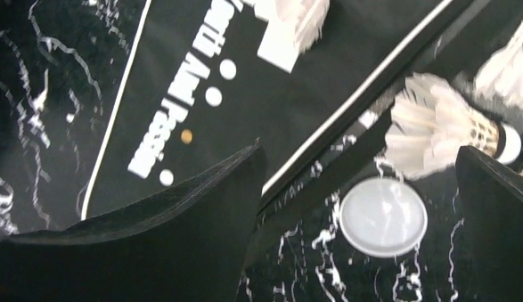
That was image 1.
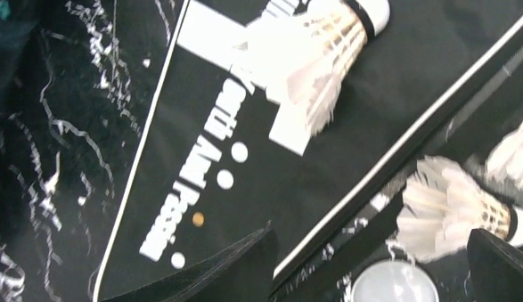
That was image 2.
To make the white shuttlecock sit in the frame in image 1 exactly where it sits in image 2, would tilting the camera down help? no
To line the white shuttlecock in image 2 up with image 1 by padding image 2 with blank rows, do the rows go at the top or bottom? bottom
